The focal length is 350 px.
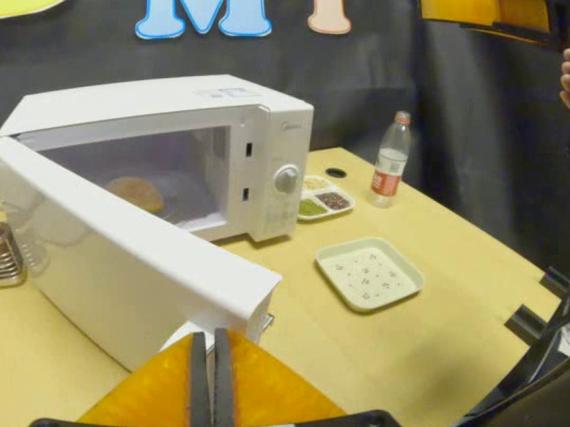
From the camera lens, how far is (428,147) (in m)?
1.171

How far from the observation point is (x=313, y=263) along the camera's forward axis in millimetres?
559

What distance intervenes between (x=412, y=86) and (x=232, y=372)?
127.1 centimetres

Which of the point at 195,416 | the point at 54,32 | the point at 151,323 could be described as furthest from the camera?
the point at 54,32

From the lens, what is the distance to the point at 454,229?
2.345 feet

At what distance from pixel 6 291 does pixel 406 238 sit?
72.6 centimetres

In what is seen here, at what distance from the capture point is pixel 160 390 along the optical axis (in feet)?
0.293

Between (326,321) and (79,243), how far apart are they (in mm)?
359

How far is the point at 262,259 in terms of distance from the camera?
55.0cm

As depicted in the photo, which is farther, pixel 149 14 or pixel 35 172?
pixel 149 14

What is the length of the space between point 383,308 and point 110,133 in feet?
1.525

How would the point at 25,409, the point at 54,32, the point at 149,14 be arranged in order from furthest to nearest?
1. the point at 149,14
2. the point at 54,32
3. the point at 25,409

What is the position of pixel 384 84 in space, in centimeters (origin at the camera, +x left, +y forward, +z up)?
(-36.1, 104.6, 48.1)

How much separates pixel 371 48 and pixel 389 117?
278 millimetres

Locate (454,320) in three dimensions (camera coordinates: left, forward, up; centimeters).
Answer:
(-28.0, 47.0, -19.4)

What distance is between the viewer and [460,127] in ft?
3.331

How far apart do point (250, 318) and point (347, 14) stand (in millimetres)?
1070

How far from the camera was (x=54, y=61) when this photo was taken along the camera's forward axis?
1.627 feet

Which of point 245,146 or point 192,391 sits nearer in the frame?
point 192,391

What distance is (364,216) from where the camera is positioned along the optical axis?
0.720m

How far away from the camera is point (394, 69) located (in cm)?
104.9

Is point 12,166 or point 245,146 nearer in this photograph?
point 12,166

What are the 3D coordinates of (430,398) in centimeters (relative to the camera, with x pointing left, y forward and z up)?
(-20.4, 34.3, -26.7)
